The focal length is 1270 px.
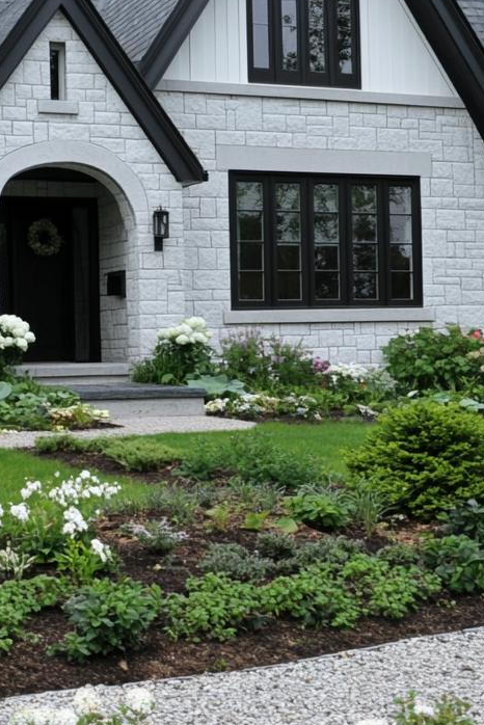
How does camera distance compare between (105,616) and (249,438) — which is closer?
(105,616)

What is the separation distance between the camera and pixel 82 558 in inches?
233

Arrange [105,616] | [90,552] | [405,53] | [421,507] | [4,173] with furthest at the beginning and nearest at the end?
[405,53] > [4,173] > [421,507] > [90,552] > [105,616]

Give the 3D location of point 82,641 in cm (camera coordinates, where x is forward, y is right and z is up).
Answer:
(501, -62, -109)

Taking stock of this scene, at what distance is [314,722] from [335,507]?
2.90 metres

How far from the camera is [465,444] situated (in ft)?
25.2

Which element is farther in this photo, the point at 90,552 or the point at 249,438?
the point at 249,438

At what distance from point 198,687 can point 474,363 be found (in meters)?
11.7

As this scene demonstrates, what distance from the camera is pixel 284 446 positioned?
10439mm

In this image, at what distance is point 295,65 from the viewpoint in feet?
55.3

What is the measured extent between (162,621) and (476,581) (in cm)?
169

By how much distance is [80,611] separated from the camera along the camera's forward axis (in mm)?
5129

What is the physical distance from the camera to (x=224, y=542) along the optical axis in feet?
22.6

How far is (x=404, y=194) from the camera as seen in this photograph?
17.6 meters

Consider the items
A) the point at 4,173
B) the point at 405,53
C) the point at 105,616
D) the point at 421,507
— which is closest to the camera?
the point at 105,616

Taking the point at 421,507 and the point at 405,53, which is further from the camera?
the point at 405,53

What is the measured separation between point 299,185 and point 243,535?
10296 millimetres

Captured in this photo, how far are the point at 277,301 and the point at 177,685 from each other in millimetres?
11969

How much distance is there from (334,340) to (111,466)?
312 inches

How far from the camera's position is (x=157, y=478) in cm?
889

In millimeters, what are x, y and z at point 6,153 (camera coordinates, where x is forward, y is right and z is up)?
(14316, -2681, 2385)

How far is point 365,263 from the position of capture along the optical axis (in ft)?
56.6

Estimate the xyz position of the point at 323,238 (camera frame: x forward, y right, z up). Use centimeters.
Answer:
(1702, 109, 166)
